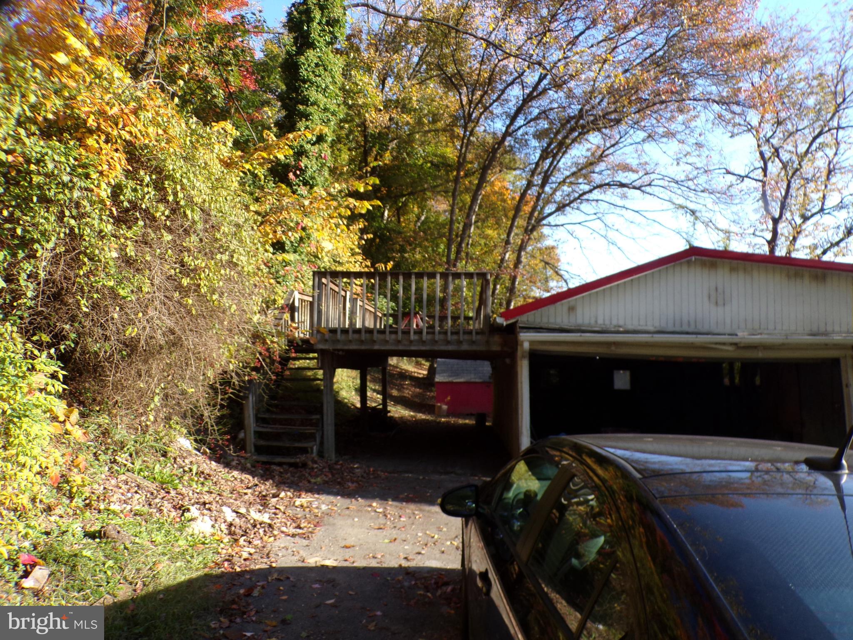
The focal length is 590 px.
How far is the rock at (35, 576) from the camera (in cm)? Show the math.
Edges: (45, 566), (23, 588)
True size ≈ 20.9 cm
Size in the image = √((45 - 23)² + (588 - 566)²) = 31 px
Depth = focal length · true size / size in the image = 590 · 20.9 / 31 = 397.8 cm
